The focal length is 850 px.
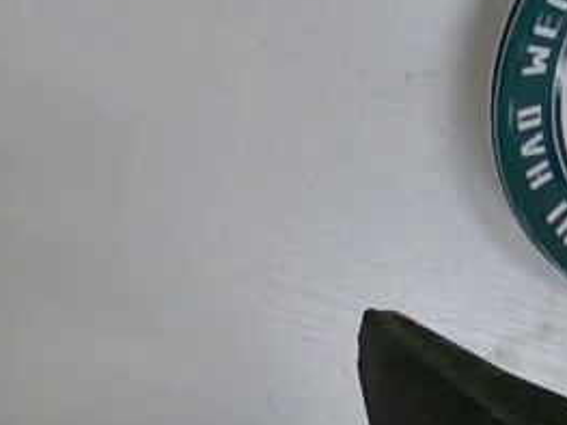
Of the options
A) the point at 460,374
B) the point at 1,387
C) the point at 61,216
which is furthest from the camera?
the point at 1,387

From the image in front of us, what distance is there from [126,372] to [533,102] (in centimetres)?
19.4

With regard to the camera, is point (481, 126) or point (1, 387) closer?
point (481, 126)

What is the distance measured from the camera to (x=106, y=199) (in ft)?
1.107

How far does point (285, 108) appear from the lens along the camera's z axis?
12.99 inches

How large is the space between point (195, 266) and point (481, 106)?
0.414 feet

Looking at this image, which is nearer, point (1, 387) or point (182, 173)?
point (182, 173)

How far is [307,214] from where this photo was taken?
343 mm

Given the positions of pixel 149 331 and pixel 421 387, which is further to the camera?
pixel 149 331

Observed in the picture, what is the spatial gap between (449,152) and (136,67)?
0.124m

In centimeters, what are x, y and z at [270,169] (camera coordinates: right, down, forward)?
(-0.6, -1.7, 33.7)

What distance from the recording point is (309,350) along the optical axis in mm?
361

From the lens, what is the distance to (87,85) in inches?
12.72

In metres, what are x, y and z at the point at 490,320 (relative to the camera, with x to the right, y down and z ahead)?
(0.082, 0.044, 0.360)

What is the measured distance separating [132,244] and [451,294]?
0.131 meters

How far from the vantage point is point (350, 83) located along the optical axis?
0.328m

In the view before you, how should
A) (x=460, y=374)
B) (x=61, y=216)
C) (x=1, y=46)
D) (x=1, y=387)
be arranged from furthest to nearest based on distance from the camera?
(x=1, y=387) → (x=61, y=216) → (x=1, y=46) → (x=460, y=374)

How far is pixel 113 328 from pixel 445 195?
0.146 metres

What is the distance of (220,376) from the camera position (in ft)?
1.193

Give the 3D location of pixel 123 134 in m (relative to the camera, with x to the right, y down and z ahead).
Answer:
(-0.063, -0.031, 0.330)

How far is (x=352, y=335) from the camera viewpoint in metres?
0.360

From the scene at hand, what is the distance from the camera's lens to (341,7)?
319 millimetres

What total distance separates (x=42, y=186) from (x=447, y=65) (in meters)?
0.163
